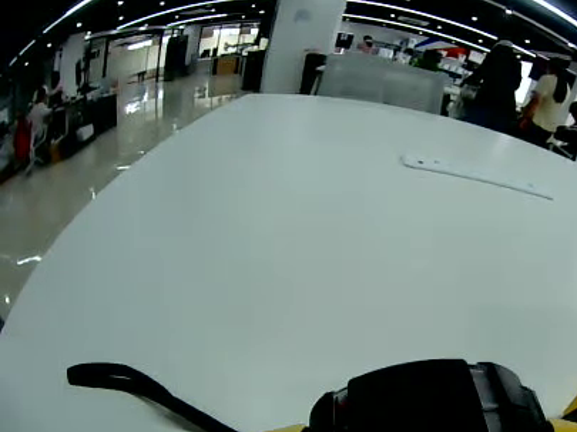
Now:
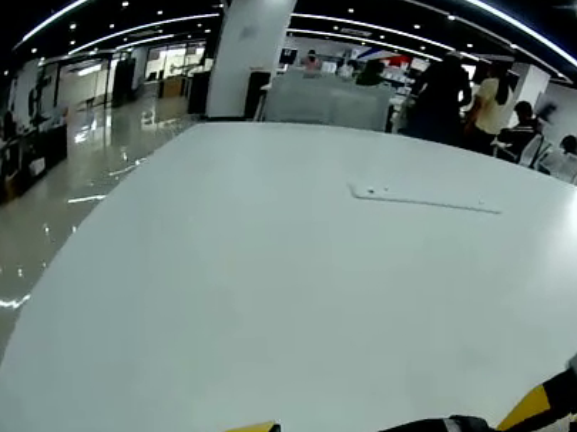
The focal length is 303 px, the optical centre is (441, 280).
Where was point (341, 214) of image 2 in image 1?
[388, 182]
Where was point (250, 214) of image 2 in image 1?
[292, 174]
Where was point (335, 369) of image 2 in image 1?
[361, 334]
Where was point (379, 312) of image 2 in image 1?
[418, 281]
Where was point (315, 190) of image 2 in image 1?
[364, 158]
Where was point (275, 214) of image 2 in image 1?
[319, 176]
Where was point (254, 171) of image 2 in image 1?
[302, 137]
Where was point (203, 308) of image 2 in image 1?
[228, 258]
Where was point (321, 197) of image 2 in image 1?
[369, 165]
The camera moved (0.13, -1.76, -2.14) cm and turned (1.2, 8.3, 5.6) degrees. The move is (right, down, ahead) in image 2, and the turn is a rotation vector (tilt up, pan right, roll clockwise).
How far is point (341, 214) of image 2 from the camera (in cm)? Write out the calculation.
Match in image 1: (388, 182)
Lens distortion: small
With the camera's turn undone = (388, 182) rotated by (-1.2, -8.3, -5.6) degrees = (332, 193)
Shift in y = 193 - 214 = -21 px
Pixels from centre = 193 - 280 = -87 px
Depth = (focal length · move down - pixels from centre · move ahead) / shift = (303 · (-1.76) - (-87) · (-2.14)) / (-21) = (-533.28 - 186.18) / (-21) = -719.46 / (-21) = 34.3 cm
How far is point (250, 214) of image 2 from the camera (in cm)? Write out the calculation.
Match in image 1: (292, 174)
Lens distortion: too large to triangulate
Depth ≈ 28.4 cm
